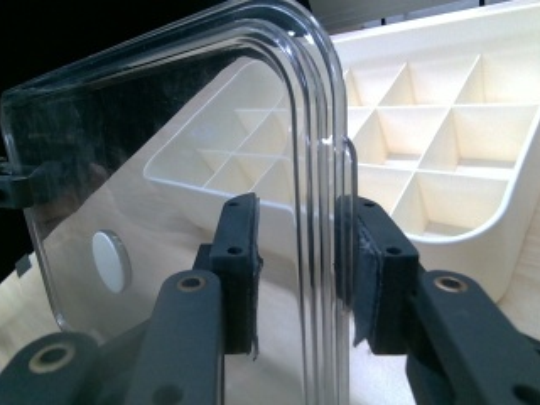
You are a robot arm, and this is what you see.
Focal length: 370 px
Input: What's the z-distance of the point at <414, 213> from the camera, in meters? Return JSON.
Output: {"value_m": 0.228}
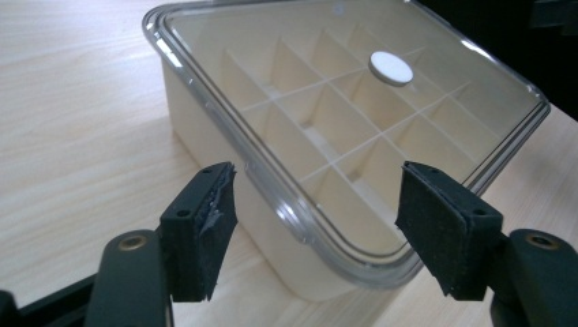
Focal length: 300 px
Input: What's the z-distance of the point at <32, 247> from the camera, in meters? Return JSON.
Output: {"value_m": 0.162}
